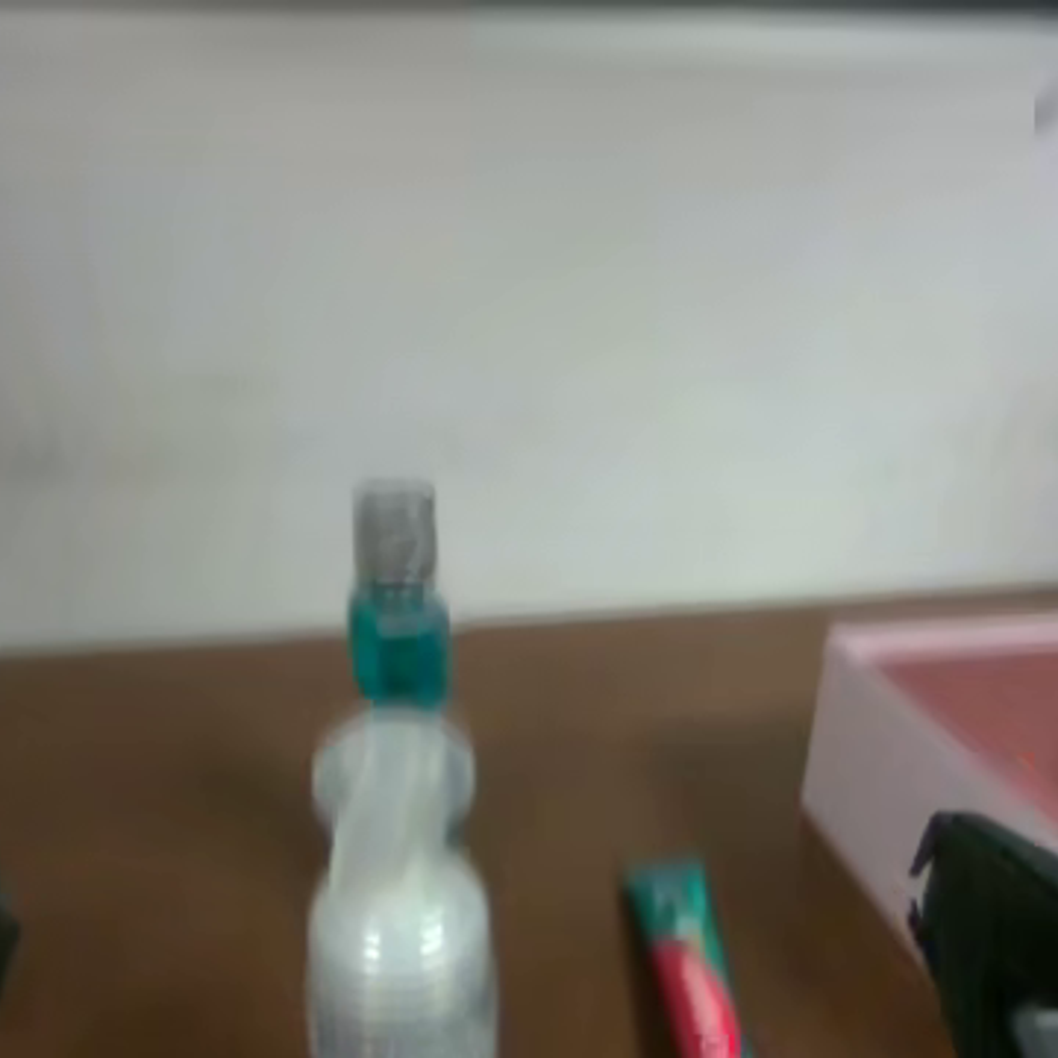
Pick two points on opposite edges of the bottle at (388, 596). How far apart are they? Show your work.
True span ≈ 3.2 cm
Endpoints: (354, 596), (439, 596)
Span in pixels = 439 - 354 = 85 px
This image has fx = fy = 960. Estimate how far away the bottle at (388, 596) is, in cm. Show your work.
Distance from the camera = focal length * true span / span in pixels = 960 * 3.2 / 85 = 36.1 cm
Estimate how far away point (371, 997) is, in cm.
19.1
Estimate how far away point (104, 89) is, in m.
0.531
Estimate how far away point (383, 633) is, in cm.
35.1
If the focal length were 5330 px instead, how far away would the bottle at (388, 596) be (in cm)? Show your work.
Distance from the camera = focal length * true span / span in pixels = 5330 * 3.2 / 85 = 200.7 cm
